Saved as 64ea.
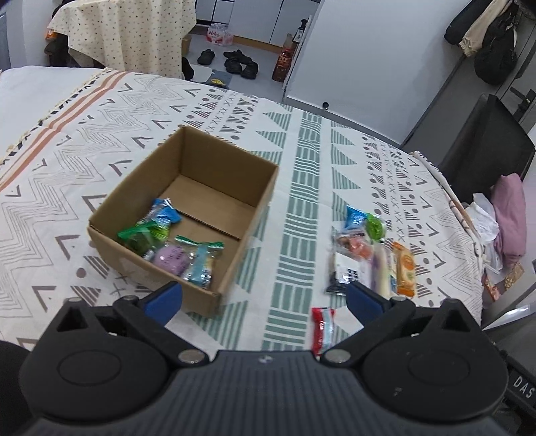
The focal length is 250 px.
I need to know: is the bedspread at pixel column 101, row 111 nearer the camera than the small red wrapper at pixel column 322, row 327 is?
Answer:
No
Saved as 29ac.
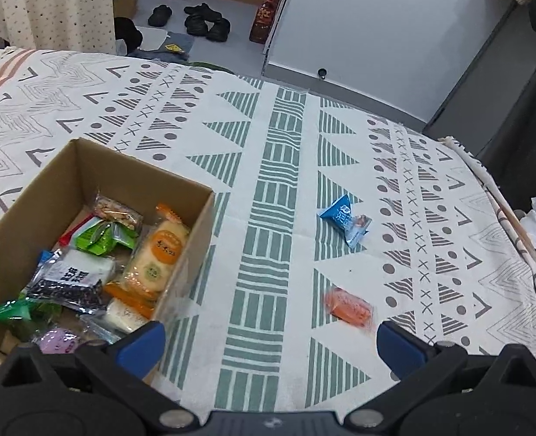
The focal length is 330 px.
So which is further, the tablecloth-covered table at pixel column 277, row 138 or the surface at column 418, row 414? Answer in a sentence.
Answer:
The tablecloth-covered table at pixel column 277, row 138 is farther.
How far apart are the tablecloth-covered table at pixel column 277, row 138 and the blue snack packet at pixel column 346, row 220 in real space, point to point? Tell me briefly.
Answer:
About 179 mm, straight-line.
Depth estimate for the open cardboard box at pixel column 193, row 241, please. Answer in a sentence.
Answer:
Its depth is about 239 mm.
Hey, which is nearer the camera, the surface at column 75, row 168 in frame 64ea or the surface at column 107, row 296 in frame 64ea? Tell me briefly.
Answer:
Closer: the surface at column 107, row 296 in frame 64ea
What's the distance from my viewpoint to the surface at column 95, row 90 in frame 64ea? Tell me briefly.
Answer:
496 mm from the camera.
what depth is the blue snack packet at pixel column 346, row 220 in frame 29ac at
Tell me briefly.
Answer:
Roughly 389 mm.
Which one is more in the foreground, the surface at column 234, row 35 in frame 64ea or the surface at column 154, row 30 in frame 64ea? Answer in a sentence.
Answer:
That would be the surface at column 154, row 30 in frame 64ea.
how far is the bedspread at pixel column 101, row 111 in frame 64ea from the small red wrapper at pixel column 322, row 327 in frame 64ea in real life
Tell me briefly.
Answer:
Straight line: 636 mm.
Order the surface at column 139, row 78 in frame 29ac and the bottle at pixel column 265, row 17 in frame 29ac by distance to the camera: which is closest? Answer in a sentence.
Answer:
The surface at column 139, row 78 in frame 29ac is closer.
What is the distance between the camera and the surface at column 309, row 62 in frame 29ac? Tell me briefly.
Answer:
Depth: 1440 mm.
